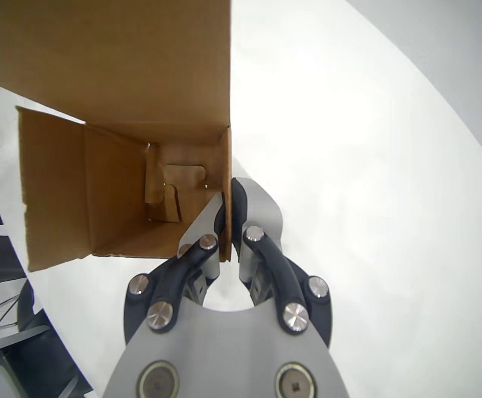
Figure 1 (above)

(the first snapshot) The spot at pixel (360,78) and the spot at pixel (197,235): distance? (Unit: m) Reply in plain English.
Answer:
The direct distance between the spot at pixel (360,78) and the spot at pixel (197,235) works out to 0.238 metres.
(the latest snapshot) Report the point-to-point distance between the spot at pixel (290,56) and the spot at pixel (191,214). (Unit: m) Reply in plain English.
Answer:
The direct distance between the spot at pixel (290,56) and the spot at pixel (191,214) works out to 0.214 metres.
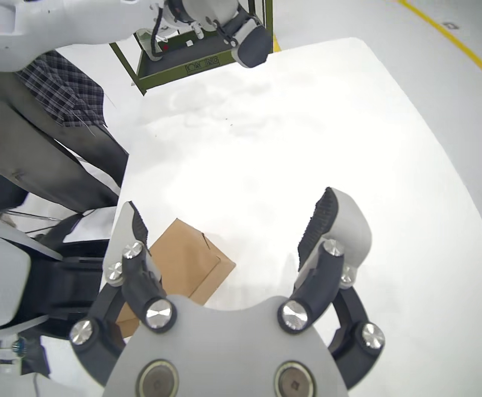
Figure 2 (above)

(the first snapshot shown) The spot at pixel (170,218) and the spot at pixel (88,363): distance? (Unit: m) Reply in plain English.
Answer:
Measured in 3D, the distance from the spot at pixel (170,218) to the spot at pixel (88,363) is 0.264 metres.
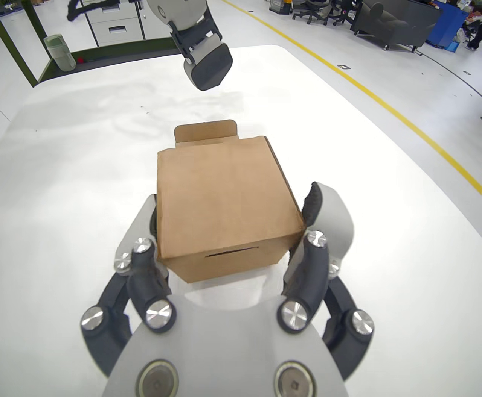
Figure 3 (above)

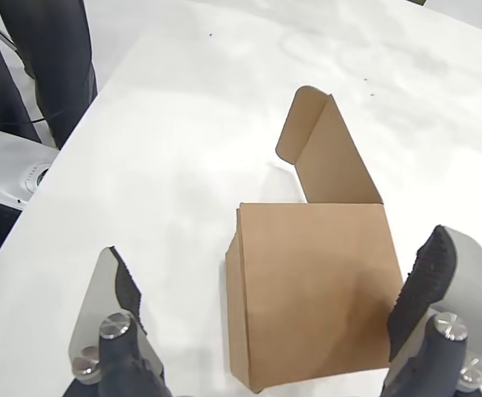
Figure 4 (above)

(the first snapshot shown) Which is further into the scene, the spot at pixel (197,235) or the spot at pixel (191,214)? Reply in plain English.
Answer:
When the spot at pixel (197,235) and the spot at pixel (191,214) are compared by camera distance, the farther is the spot at pixel (191,214).
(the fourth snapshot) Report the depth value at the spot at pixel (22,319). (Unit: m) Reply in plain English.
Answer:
The range from the camera to the spot at pixel (22,319) is 0.190 metres.
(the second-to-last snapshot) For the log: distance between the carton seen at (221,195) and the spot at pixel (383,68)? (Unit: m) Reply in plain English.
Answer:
Straight-line distance, the carton seen at (221,195) to the spot at pixel (383,68): 3.477 metres.
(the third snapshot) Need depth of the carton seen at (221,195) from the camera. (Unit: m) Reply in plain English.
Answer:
The range from the camera to the carton seen at (221,195) is 0.106 metres.
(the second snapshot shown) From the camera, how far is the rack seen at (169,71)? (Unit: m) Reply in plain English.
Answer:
Measured from the camera, the rack seen at (169,71) is 0.824 metres away.
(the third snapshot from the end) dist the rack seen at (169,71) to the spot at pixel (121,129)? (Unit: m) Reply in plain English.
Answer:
In the real scene, the rack seen at (169,71) and the spot at pixel (121,129) are separated by 1.075 metres, point to point.
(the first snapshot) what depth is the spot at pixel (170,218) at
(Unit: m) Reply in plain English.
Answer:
The depth of the spot at pixel (170,218) is 0.202 metres.
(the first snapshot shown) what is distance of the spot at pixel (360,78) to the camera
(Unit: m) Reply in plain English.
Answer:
Relative to the camera, the spot at pixel (360,78) sits at a depth of 0.188 metres.
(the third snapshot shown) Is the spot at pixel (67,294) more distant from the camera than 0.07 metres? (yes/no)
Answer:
Yes.
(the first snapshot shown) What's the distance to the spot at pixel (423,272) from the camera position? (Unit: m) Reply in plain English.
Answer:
The distance from the camera to the spot at pixel (423,272) comes out to 0.169 metres.
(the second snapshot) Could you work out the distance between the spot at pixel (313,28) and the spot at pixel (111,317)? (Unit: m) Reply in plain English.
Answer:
Between the spot at pixel (313,28) and the spot at pixel (111,317), the distance is 2.652 metres.
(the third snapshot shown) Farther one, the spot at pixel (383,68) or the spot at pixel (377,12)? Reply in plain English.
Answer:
Between the spot at pixel (377,12) and the spot at pixel (383,68), the one that lies farther from the camera is the spot at pixel (377,12).
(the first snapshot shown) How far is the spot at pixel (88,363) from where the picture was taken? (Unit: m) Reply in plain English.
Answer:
Seen from the camera, the spot at pixel (88,363) lies at a depth of 0.236 metres.
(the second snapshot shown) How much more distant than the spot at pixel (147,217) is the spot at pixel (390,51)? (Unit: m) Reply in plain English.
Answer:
How much farther the spot at pixel (390,51) is than the spot at pixel (147,217) from the camera: 1.081 metres.
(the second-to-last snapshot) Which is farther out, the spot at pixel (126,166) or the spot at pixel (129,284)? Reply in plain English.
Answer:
Comparing the spot at pixel (129,284) and the spot at pixel (126,166), the more distant object is the spot at pixel (126,166).
